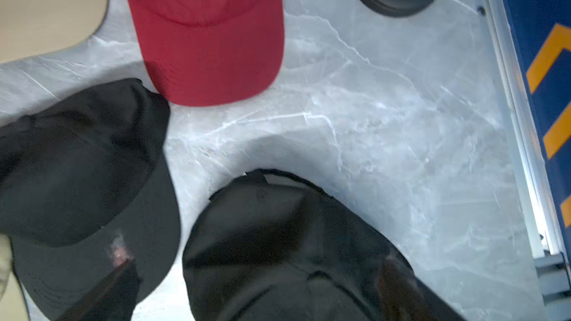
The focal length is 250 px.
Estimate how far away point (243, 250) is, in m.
0.191
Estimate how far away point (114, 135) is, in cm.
21.7
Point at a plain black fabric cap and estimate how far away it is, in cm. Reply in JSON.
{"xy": [282, 254], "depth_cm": 17.1}
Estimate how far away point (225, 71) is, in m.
0.257
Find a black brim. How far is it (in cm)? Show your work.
Position in the image: (57, 273)
Edge pixels: (29, 295), (178, 213)
Span in the image = √((178 - 29)² + (295 - 213)²) = 170 px
Physical span ≈ 17.0 cm
Depth = focal length × physical span / span in the image = 250 × 17.0 / 170 = 25.0 cm
